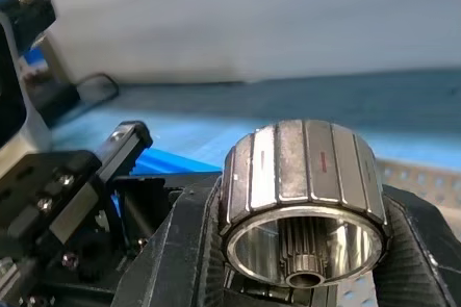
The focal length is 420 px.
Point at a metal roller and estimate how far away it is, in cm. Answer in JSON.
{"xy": [289, 248], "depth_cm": 9.2}
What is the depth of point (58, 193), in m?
0.120
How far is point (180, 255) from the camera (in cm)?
6.7
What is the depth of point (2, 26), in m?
0.109
